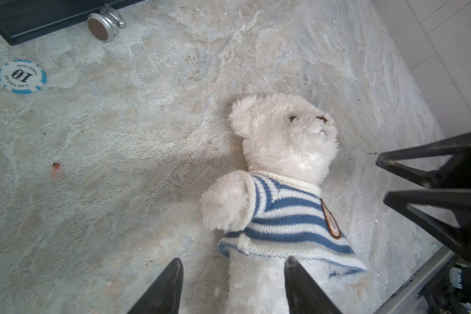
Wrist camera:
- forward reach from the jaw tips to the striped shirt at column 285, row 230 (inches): 2.3
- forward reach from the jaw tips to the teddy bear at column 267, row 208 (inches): 2.9
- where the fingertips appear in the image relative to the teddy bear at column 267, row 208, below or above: below
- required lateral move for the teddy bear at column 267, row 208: right
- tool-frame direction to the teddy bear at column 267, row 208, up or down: down
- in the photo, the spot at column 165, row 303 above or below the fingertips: below
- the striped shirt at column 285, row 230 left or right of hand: right
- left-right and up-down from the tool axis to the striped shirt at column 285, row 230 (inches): right 2.0 / down 1.5
